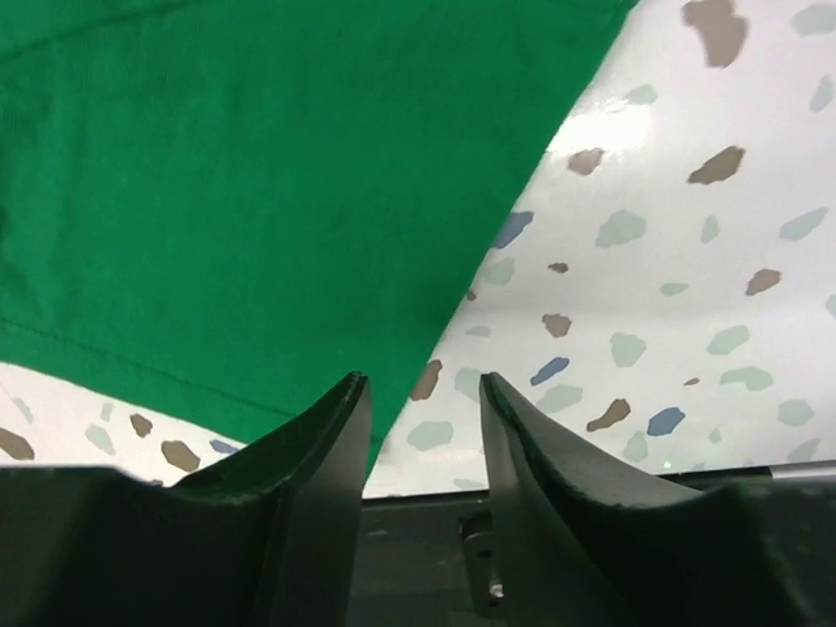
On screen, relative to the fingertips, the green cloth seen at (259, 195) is higher.
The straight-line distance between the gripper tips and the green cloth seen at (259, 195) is 0.074 m.
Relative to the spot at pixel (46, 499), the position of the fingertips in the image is higher.
